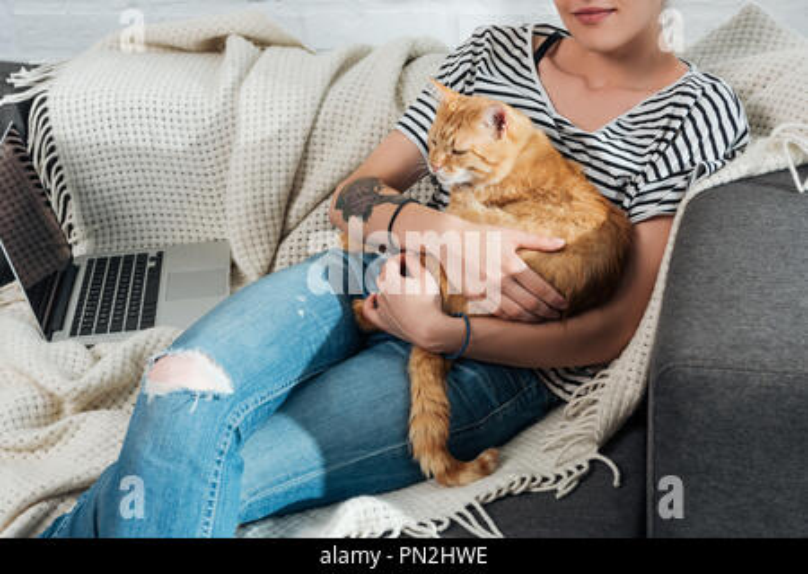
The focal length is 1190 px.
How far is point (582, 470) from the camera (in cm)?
169.1
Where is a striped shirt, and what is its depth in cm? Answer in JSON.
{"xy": [604, 153], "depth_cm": 179.0}
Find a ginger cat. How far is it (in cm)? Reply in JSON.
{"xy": [523, 205], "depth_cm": 182.0}
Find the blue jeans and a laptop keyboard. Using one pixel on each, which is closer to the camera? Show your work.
Blue jeans: at (288, 411), depth: about 170.5 cm
Laptop keyboard: at (117, 295), depth: about 217.7 cm
Depths: 170.5 < 217.7
Answer: blue jeans
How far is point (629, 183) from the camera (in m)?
1.78
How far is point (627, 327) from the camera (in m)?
1.77
